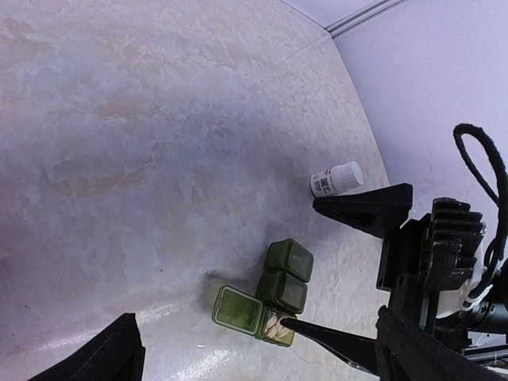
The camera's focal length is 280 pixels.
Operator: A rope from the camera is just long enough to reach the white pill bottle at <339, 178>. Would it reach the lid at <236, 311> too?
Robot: Yes.
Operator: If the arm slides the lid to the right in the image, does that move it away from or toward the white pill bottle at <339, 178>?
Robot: Toward.
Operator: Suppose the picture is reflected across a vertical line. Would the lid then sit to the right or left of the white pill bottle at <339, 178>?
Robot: Right.
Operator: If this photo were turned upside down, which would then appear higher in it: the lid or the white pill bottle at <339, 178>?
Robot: The lid.
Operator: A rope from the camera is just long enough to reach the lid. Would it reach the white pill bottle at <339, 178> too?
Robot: No.
